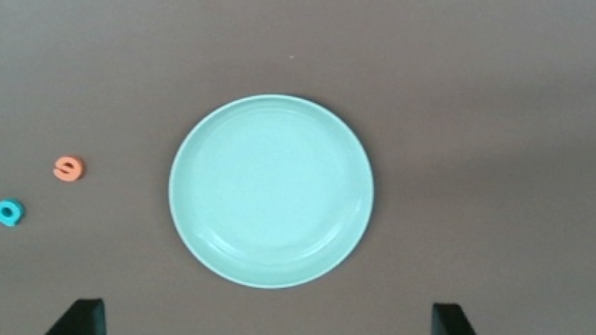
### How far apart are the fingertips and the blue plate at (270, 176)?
Something like 39.5 centimeters.

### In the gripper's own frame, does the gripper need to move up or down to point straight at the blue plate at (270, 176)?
Move down.

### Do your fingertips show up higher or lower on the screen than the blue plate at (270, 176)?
In the picture, the fingertips appear lower than the blue plate at (270, 176).

